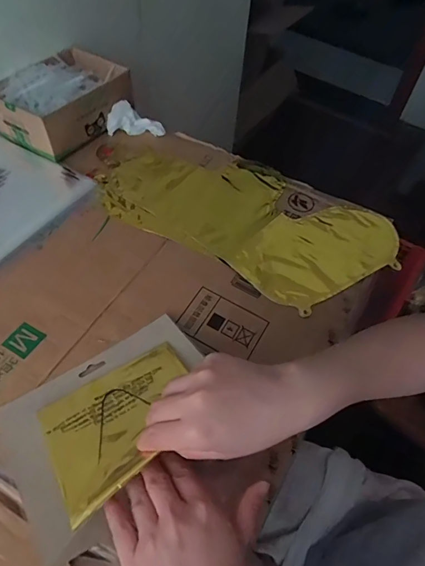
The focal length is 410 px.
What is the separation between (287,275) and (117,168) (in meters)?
0.30

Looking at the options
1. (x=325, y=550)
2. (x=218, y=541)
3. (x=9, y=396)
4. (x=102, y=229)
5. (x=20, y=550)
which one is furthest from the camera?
(x=102, y=229)

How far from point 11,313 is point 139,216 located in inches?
8.02

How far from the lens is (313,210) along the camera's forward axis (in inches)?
23.54

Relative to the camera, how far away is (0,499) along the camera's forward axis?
35.5 centimetres

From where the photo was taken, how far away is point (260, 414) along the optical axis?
0.963 feet

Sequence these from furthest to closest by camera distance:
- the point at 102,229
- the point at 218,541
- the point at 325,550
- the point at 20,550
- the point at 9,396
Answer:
the point at 102,229 > the point at 325,550 > the point at 9,396 > the point at 20,550 > the point at 218,541

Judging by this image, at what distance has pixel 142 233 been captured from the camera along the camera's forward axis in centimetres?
54.0

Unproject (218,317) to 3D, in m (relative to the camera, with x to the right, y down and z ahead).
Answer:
(0.007, 0.040, 0.480)

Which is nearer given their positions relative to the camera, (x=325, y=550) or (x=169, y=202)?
(x=325, y=550)

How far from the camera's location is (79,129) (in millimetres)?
622

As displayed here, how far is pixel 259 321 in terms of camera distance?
484mm

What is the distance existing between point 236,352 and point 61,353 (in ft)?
0.61

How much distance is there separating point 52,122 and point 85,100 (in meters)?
0.06

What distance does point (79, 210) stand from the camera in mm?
556

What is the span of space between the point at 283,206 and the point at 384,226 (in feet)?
0.49

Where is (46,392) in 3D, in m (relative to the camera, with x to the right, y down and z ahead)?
(-0.163, 0.107, 0.407)

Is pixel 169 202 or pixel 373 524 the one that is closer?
pixel 373 524

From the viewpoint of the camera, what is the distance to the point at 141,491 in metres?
0.32

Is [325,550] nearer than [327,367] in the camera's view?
No

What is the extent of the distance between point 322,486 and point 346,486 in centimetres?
3.3

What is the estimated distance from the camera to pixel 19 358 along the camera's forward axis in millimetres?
430

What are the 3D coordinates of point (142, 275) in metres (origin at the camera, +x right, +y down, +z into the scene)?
(-0.084, -0.009, 0.499)
